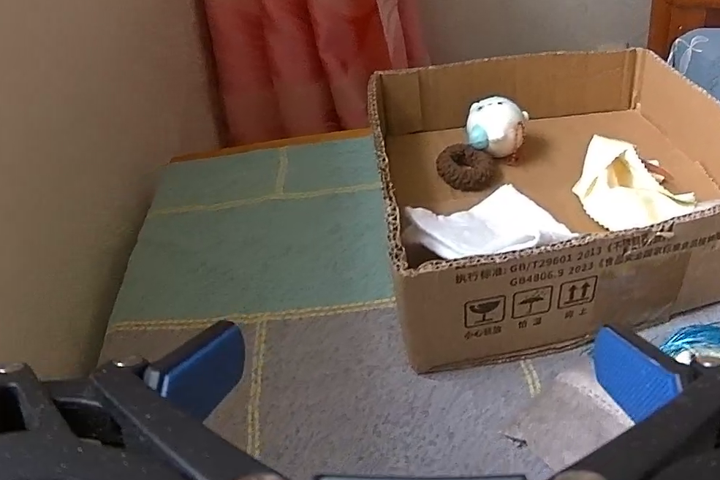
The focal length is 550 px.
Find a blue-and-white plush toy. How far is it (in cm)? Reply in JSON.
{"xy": [496, 125], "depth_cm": 39.8}
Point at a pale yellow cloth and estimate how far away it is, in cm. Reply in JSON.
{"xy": [618, 193], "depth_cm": 32.0}
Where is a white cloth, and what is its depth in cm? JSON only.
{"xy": [504, 223], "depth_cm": 34.0}
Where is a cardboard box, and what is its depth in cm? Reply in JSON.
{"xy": [484, 309], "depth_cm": 25.7}
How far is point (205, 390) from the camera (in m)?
0.113
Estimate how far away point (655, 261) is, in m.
0.261
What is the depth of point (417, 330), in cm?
25.8
